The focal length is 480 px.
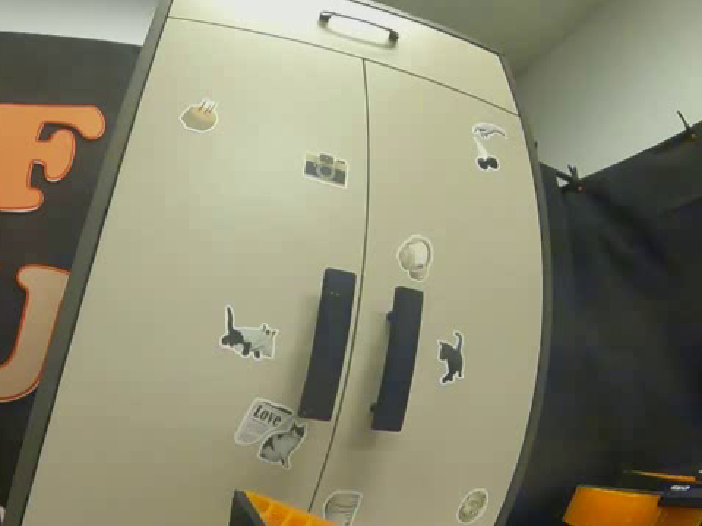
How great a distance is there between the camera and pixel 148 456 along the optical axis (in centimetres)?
33.1

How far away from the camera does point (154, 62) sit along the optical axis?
449 mm

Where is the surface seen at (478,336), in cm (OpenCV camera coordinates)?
(15.0, 8.7, 51.0)

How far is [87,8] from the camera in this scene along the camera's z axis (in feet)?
3.812

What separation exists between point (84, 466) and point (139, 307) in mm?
165

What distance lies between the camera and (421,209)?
52.1 centimetres

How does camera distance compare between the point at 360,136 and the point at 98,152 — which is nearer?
the point at 360,136

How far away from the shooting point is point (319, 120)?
503mm

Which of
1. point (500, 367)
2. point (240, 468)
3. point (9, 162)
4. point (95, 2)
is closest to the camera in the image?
point (240, 468)

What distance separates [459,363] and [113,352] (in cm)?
35.5

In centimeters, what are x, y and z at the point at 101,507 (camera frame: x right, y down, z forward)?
(-18.1, 23.8, 30.1)

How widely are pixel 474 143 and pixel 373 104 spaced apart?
0.149m

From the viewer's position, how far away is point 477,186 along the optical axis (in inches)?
22.34

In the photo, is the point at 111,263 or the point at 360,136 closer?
the point at 111,263

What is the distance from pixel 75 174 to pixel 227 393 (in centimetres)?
67.9

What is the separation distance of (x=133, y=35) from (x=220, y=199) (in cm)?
110.0

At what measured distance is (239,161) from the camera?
44.6cm

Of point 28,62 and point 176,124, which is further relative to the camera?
point 28,62

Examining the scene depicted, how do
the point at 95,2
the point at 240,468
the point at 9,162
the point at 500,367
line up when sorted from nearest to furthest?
the point at 240,468 → the point at 500,367 → the point at 9,162 → the point at 95,2

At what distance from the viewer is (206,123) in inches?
17.56

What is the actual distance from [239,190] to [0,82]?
790 mm

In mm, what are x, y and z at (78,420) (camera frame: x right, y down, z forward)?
(-210, 151, 314)

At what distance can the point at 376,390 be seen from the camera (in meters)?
0.438
